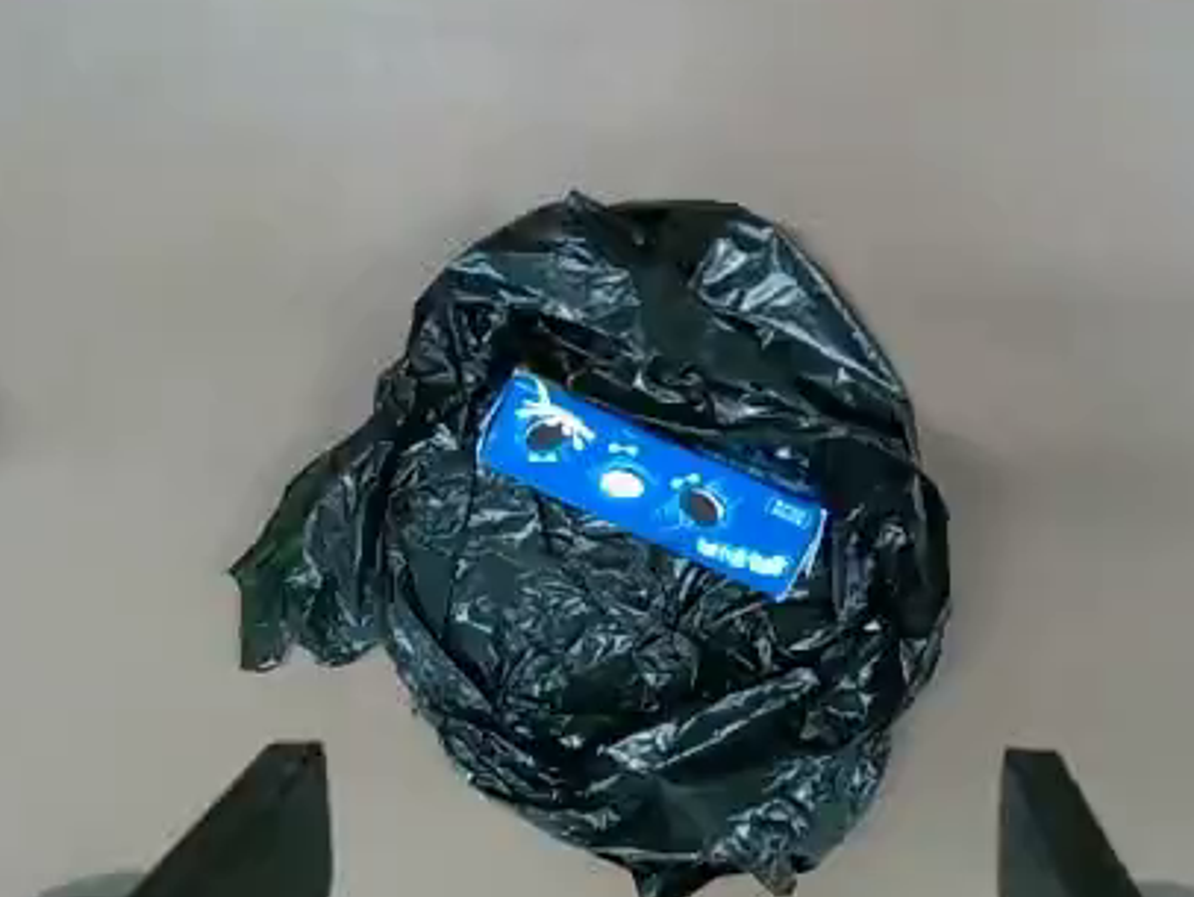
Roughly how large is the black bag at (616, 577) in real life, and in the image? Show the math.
Real span ≈ 35.4 cm
Endpoints: (488, 793), (805, 260)
Apparent span = √((805 − 488)² + (793 − 260)²) = 620 px
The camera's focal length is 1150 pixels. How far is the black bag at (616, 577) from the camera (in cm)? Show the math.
Distance from the camera = focal length × real span ÷ apparent span = 1150 × 35.4 ÷ 620 = 65.7 cm
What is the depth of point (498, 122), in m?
0.602
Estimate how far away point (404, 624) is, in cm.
66.1
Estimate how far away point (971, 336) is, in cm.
62.6
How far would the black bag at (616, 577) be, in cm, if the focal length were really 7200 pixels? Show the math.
Distance from the camera = focal length × real span ÷ apparent span = 7200 × 35.4 ÷ 620 = 411.1 cm
